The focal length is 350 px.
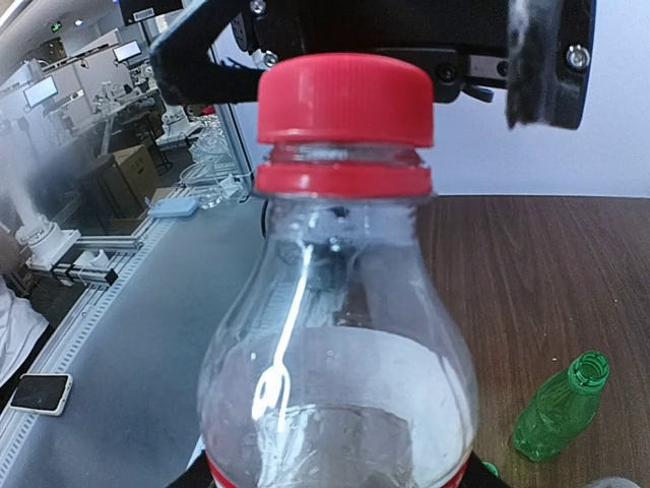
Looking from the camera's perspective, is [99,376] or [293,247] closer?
[293,247]

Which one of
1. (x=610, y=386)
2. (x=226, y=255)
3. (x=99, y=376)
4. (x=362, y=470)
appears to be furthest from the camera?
(x=226, y=255)

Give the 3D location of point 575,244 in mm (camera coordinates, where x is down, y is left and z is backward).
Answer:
(4, -409, -475)

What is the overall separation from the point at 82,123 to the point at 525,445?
385.5 cm

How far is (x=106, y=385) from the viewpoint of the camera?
0.432 meters

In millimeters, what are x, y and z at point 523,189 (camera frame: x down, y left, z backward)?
(-109, -403, -636)

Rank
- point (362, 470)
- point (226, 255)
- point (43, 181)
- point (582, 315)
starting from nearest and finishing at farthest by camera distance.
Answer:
point (362, 470) → point (582, 315) → point (226, 255) → point (43, 181)

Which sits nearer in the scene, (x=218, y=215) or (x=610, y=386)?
(x=610, y=386)

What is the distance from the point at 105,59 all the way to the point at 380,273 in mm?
4228

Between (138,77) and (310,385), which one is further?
(138,77)

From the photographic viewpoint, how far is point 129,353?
479 mm

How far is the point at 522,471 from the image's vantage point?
0.258m

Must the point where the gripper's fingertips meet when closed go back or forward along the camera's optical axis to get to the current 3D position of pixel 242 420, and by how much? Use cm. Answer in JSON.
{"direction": "back", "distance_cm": 3.6}

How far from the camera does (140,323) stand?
1.736 ft

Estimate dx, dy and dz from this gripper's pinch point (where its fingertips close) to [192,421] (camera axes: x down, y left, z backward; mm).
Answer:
(174, 177, -284)

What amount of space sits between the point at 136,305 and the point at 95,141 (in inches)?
127.43

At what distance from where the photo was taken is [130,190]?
2323 millimetres

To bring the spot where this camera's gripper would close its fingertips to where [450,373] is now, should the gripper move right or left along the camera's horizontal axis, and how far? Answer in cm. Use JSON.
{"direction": "right", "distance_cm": 2.2}

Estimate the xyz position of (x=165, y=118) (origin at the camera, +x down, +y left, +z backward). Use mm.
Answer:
(-494, 661, -1214)

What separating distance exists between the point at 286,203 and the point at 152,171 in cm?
302.8

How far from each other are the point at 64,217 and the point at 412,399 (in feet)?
11.515

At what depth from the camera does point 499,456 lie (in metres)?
0.278

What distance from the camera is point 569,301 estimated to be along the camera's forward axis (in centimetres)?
39.9

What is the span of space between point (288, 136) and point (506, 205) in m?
0.637

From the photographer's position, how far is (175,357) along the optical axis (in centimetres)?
46.3

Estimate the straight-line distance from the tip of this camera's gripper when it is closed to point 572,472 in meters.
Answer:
0.339

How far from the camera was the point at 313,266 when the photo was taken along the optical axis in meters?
0.062
